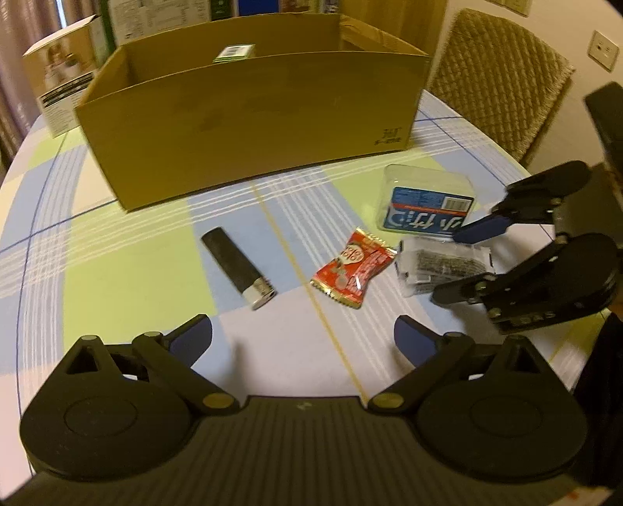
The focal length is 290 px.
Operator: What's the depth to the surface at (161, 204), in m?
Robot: 0.273 m.
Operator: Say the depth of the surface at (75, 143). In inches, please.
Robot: 13.6 in.
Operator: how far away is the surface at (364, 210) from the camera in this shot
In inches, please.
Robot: 10.9 in.
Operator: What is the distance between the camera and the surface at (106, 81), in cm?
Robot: 21.8 cm.
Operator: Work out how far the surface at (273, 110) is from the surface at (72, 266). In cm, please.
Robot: 24.9 cm.
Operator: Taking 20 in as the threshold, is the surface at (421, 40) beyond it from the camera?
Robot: Yep.
